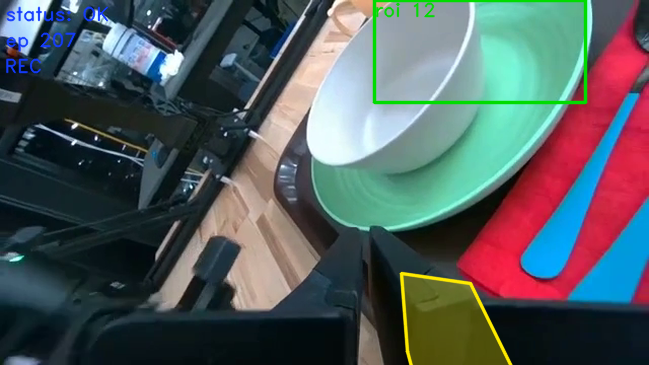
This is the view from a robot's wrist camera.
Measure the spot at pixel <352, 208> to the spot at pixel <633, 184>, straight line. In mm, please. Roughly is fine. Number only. 188
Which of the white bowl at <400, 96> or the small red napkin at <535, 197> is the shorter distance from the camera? small red napkin
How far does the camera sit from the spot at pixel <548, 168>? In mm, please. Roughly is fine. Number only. 198
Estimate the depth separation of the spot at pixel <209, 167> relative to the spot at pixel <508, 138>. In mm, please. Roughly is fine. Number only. 487
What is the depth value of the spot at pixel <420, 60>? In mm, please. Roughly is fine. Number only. 314
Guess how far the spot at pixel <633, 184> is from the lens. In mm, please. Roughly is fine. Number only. 168
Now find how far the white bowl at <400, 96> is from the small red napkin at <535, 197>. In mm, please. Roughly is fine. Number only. 173
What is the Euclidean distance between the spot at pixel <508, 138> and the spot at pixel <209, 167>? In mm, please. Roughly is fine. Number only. 622
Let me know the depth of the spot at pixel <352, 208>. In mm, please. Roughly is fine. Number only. 296
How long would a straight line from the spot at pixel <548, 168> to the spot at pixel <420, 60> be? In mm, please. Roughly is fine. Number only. 166
